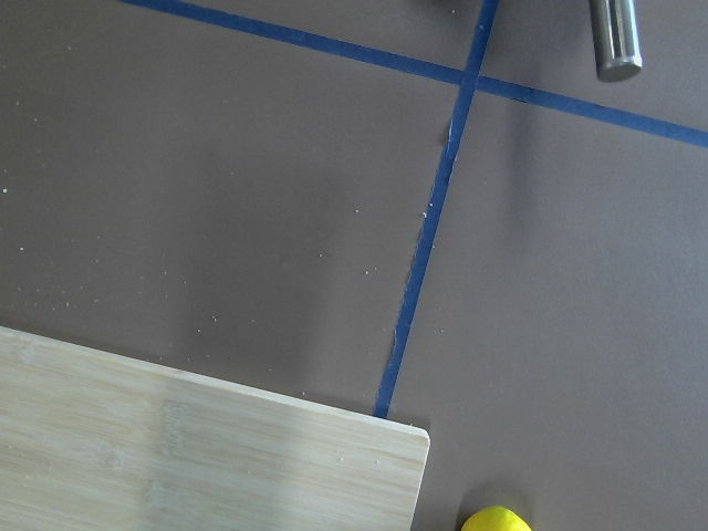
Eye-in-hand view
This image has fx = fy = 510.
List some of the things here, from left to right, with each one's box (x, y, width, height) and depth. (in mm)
wooden cutting board: [0, 327, 429, 204]; 349 mm
metal cylinder: [590, 0, 52, 82]; 231 mm

